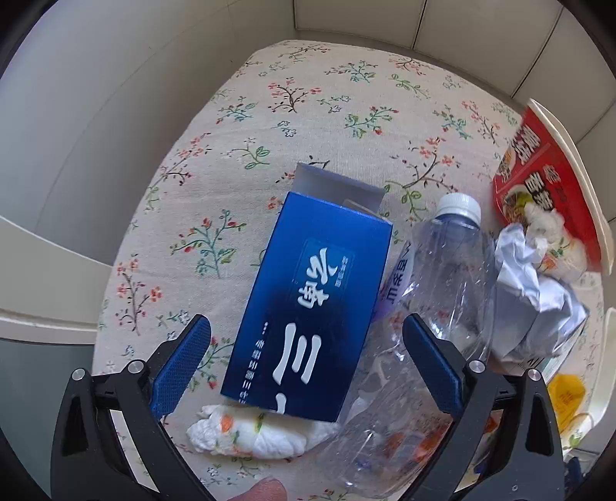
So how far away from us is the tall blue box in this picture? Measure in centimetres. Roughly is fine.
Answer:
10
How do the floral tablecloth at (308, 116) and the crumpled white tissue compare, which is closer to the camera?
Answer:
crumpled white tissue
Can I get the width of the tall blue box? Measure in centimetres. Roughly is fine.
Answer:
5
